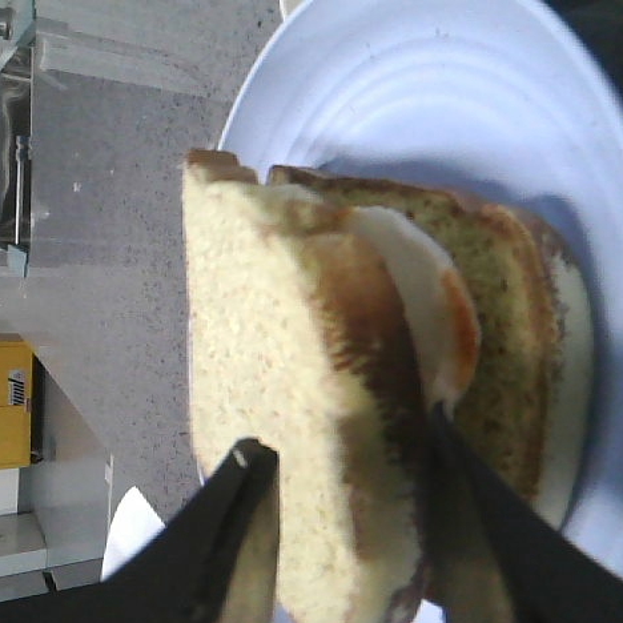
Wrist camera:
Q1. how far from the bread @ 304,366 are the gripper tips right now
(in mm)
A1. 25

